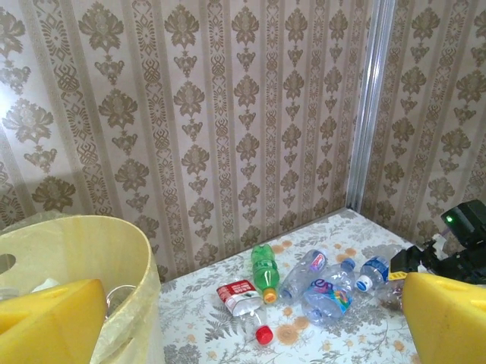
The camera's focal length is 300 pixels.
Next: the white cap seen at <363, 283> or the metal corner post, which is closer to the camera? The white cap
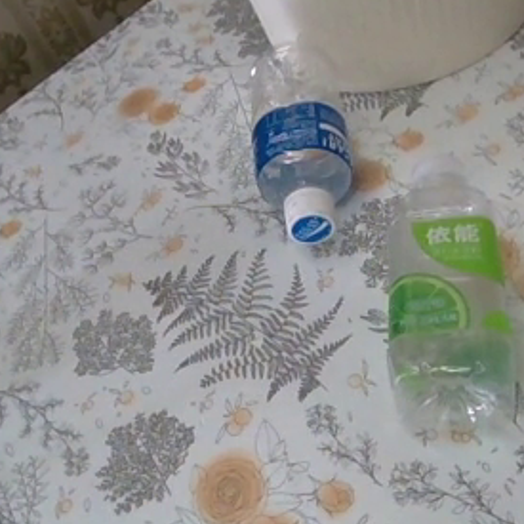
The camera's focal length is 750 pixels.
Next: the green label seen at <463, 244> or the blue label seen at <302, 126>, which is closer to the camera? The green label
